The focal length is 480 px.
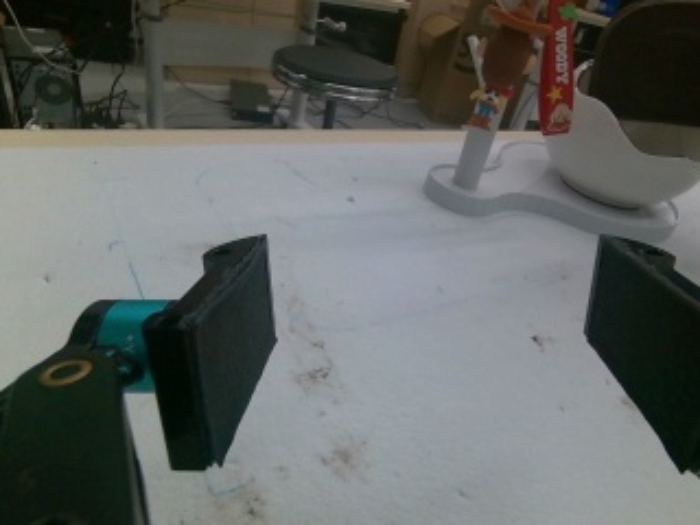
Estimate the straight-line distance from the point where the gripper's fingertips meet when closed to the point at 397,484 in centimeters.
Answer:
8.7

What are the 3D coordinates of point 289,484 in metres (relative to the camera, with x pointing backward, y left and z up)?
(-0.158, 0.020, -0.073)

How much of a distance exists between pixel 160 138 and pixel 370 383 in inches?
9.96

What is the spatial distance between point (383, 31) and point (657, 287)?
275.8 cm

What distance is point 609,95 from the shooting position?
352 mm

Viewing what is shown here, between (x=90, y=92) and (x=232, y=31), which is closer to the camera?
(x=232, y=31)

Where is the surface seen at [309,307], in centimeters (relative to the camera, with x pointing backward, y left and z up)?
(-23.2, 1.9, -2.2)

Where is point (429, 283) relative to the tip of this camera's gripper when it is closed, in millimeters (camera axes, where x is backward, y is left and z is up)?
(-153, -26, -4)

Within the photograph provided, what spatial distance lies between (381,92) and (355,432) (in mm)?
1028

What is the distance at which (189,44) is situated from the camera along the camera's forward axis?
1.706 metres

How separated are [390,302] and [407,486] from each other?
3.92 inches

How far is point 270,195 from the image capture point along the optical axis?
31.5cm

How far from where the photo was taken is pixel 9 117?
128.4cm

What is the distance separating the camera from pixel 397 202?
34.1cm

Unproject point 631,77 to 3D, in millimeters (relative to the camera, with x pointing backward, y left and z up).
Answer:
(-343, -214, 141)

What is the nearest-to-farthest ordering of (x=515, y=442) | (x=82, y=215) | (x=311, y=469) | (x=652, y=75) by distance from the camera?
(x=311, y=469) → (x=515, y=442) → (x=82, y=215) → (x=652, y=75)

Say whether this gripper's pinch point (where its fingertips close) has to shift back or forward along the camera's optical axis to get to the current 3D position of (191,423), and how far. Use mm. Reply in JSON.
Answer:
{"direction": "back", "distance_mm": 40}

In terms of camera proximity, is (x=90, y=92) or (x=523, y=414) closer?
(x=523, y=414)

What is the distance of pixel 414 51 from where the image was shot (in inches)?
104.77

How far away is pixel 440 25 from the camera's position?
251.8 cm

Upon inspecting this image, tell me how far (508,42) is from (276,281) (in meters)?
0.192

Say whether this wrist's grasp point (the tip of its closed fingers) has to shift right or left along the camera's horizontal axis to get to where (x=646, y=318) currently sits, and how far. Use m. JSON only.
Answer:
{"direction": "right", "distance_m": 0.035}

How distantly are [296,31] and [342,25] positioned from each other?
0.378 meters

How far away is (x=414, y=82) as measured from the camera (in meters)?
2.770

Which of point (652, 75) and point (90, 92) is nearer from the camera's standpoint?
point (652, 75)

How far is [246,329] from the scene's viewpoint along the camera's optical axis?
8.7 cm

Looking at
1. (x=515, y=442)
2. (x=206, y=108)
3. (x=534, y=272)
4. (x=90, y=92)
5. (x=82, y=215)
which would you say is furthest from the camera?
(x=206, y=108)
